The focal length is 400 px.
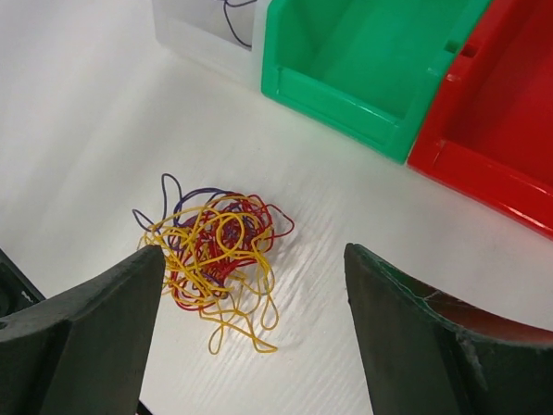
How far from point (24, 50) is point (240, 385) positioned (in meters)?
0.442

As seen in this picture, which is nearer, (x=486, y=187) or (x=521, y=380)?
(x=521, y=380)

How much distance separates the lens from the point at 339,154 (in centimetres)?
31.0

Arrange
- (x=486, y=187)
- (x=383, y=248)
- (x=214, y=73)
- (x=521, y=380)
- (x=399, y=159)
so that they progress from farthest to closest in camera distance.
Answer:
(x=214, y=73)
(x=383, y=248)
(x=399, y=159)
(x=486, y=187)
(x=521, y=380)

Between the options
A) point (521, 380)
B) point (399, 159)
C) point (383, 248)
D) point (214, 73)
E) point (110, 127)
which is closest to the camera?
point (521, 380)

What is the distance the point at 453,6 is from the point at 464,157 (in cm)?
14.0

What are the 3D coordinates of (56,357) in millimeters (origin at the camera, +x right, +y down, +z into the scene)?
(-39, 26, 68)

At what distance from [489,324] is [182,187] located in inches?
11.79

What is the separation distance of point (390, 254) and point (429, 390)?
212 mm

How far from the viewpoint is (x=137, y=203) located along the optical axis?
0.359m

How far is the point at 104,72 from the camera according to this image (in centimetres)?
40.3

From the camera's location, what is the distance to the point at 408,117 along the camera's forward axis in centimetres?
24.3

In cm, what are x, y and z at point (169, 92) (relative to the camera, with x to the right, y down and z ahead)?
(-10.1, -10.9, 37.2)

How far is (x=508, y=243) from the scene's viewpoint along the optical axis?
26.4cm

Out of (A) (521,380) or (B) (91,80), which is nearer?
(A) (521,380)

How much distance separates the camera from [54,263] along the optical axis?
0.377 metres

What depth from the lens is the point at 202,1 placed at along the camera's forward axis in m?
0.360

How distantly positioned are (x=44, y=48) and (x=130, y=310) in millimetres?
452

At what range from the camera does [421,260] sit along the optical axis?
278 millimetres

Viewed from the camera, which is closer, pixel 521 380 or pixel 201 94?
pixel 521 380

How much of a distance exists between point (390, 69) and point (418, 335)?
10.46 inches

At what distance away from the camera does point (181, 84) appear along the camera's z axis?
1.211 ft

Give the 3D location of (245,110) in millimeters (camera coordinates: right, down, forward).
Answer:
(-27, -83, 343)
